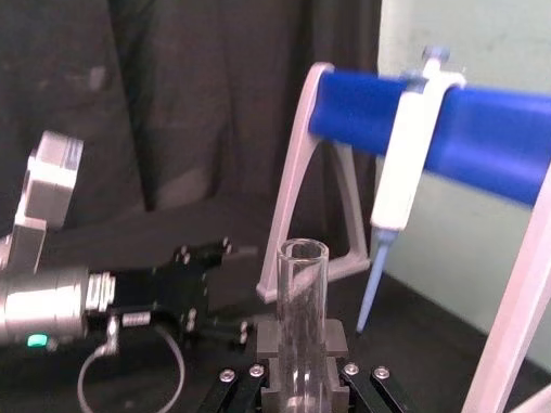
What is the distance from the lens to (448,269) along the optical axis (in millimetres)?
881

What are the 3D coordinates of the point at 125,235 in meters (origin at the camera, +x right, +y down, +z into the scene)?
(-0.246, 0.048, 0.693)

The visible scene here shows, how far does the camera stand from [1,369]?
0.422m

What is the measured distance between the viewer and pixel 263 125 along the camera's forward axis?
817mm

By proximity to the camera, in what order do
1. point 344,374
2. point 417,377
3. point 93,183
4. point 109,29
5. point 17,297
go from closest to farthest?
point 344,374, point 17,297, point 417,377, point 109,29, point 93,183

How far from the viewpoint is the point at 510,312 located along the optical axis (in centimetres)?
27.2

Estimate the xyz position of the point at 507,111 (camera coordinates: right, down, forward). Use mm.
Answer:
(154, -63, 284)

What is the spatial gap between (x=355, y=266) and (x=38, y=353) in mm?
395

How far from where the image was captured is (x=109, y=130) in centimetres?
68.8

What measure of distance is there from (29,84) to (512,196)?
0.634m

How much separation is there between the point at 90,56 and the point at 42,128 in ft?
0.431

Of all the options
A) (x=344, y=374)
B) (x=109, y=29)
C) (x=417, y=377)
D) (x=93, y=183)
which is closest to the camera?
(x=344, y=374)

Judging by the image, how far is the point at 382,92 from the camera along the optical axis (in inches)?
14.90

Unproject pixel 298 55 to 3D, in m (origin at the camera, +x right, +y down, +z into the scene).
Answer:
(0.043, -0.281, 0.790)

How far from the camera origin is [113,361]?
42.9cm

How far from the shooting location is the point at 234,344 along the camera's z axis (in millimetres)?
344

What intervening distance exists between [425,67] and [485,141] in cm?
6.9

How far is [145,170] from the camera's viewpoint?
750 millimetres

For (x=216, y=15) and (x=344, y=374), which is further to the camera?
(x=216, y=15)

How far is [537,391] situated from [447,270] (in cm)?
49.9

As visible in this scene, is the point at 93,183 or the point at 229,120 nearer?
the point at 93,183

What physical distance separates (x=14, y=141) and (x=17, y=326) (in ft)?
1.384
